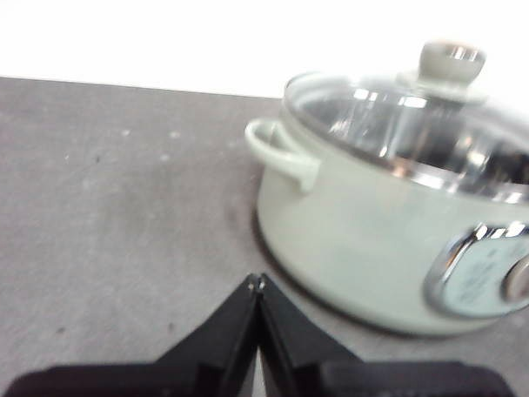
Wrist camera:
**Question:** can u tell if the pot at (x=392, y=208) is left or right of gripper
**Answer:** right

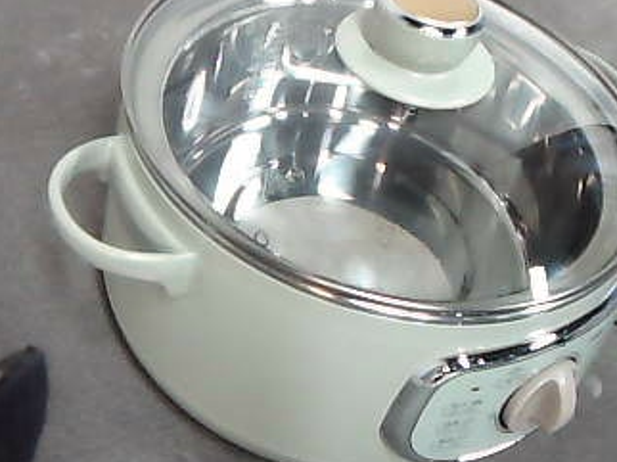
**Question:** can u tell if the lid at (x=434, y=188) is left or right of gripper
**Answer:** right

